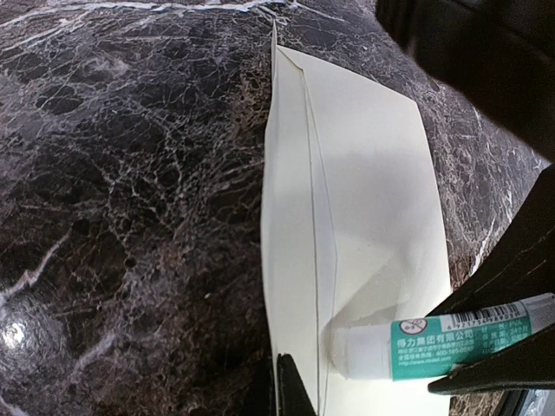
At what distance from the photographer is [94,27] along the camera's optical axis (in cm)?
10.5

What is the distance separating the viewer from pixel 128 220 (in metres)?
0.092

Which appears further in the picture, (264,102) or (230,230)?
(264,102)

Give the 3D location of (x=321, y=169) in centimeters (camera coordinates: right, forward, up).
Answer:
(2.3, 13.1, 1.8)

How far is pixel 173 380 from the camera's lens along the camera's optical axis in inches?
3.25

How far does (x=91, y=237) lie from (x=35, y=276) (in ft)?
0.079

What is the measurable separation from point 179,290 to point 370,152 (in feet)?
0.375

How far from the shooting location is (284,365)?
0.082 meters

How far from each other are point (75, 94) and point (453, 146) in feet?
0.784

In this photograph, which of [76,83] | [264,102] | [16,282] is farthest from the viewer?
[264,102]

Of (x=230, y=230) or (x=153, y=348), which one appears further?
(x=230, y=230)

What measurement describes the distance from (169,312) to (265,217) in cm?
5.0

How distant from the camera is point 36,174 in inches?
3.21

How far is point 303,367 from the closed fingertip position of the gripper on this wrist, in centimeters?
1.4

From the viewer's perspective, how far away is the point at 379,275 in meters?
0.127

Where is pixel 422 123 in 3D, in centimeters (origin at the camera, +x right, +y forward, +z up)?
(10.6, 18.3, 6.0)

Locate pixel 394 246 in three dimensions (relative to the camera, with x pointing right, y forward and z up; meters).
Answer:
(0.060, 0.136, -0.018)

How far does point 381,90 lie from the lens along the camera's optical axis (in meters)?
0.173

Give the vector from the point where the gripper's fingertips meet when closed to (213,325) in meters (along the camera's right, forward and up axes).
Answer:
(-0.021, 0.001, 0.015)

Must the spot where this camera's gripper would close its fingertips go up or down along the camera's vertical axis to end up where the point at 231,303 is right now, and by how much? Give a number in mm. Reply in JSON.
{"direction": "up", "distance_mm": 22}

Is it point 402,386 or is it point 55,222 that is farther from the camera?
point 402,386

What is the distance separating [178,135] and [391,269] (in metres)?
0.111

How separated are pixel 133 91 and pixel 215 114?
1.42 inches

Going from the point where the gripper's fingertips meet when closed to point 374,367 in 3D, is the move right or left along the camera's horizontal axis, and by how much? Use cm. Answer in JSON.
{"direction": "right", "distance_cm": 3.4}

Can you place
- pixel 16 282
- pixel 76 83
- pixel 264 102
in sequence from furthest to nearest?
pixel 264 102
pixel 76 83
pixel 16 282

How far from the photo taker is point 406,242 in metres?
0.140

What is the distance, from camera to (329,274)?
11.7cm
